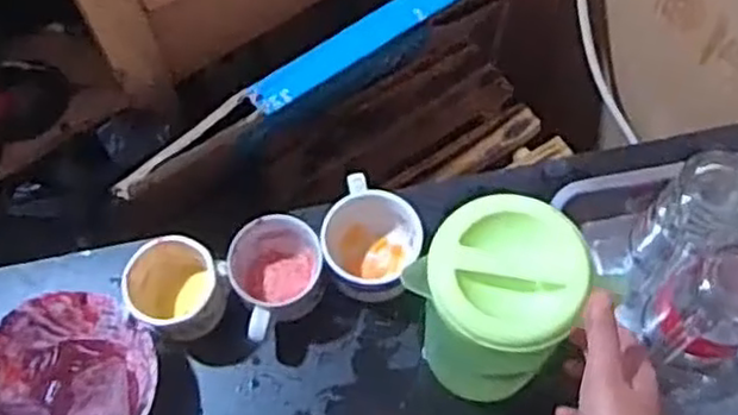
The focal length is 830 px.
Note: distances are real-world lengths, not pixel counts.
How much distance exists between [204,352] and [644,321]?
1.297 ft

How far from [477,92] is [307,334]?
0.403 metres

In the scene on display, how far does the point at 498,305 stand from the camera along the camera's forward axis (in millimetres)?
545

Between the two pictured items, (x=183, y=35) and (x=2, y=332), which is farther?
(x=183, y=35)

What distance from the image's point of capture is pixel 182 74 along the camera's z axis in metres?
0.921

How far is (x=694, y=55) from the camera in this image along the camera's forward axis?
88.4 centimetres

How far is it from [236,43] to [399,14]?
0.230m

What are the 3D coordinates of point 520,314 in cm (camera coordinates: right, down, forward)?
(10.0, 7.0, 54.1)

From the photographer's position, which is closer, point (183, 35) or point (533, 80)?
point (183, 35)

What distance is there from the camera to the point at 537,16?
3.477 feet

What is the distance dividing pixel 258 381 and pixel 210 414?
50mm

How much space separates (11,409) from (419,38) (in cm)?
57.6

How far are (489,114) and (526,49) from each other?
0.481ft

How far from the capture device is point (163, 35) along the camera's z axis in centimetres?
84.3

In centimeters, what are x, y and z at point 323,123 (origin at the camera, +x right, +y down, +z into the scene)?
(-5.3, -9.8, 96.4)

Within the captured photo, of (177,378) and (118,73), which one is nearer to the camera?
(177,378)

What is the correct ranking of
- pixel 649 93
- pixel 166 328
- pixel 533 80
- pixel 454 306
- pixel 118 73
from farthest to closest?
pixel 533 80 > pixel 649 93 > pixel 118 73 > pixel 166 328 > pixel 454 306

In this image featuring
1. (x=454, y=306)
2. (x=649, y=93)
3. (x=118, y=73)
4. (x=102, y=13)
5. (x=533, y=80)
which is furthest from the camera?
(x=533, y=80)

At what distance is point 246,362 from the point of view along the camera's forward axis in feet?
2.417

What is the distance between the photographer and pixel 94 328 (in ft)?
2.374

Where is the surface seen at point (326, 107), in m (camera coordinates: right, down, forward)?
(-0.049, -0.115, 0.963)

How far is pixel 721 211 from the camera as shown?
67.0 cm

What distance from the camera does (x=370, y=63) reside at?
96.1 cm
